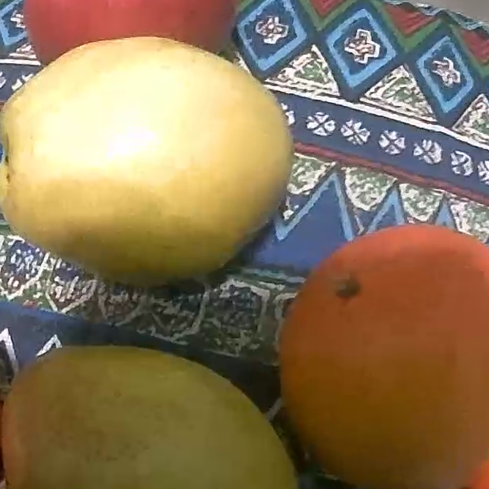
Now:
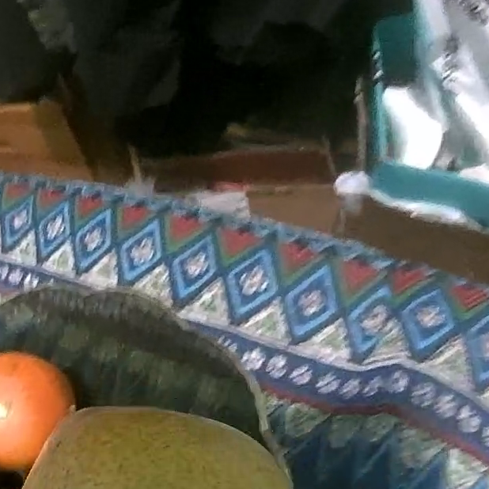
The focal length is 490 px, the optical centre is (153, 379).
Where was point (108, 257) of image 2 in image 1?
out of view
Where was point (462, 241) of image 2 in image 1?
out of view
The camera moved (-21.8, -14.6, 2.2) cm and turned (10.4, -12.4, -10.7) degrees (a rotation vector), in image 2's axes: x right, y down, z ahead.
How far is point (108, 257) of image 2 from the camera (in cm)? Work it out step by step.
Same point in image 1: out of view, so can't triangulate
Depth ≈ 30.1 cm
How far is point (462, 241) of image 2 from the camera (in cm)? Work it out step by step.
Same point in image 1: out of view, so can't triangulate
Depth ≈ 33.1 cm
